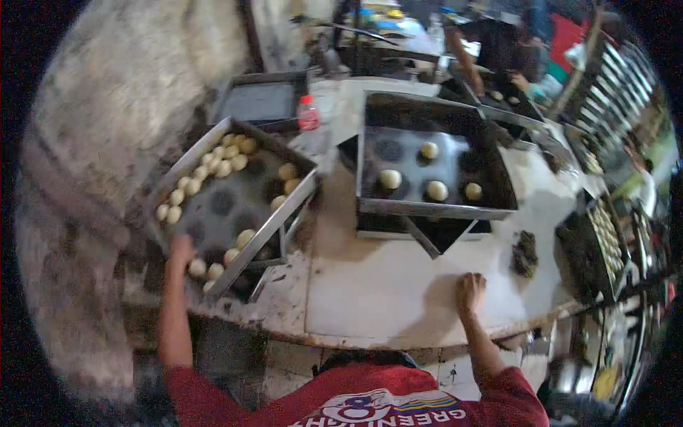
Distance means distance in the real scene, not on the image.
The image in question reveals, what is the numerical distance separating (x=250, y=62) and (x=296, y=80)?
0.458 meters

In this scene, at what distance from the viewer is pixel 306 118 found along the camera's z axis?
2.085 feet

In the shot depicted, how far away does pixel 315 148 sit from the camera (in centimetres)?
74.7

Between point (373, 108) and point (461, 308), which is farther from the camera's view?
point (373, 108)

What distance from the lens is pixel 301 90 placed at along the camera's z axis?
809 mm

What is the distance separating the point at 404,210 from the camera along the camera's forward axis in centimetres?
51.5

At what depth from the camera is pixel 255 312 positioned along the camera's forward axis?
1.678ft

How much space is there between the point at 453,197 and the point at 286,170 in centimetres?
43.4

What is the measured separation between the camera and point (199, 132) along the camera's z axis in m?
0.740

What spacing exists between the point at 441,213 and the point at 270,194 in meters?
0.423

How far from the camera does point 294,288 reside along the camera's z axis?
0.558 meters

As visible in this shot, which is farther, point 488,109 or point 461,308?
point 488,109

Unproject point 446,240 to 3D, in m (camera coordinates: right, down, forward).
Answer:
(0.236, 0.064, 0.499)

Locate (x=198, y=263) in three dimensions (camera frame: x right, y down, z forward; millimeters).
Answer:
(-369, 119, 428)

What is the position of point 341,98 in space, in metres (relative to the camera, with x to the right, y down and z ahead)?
(-0.037, -0.508, 0.859)

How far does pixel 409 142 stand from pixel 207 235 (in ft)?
1.948

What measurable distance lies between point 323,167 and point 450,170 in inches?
15.53

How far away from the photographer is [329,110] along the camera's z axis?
31.98 inches

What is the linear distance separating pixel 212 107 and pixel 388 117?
2.570ft

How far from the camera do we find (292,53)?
1.590m
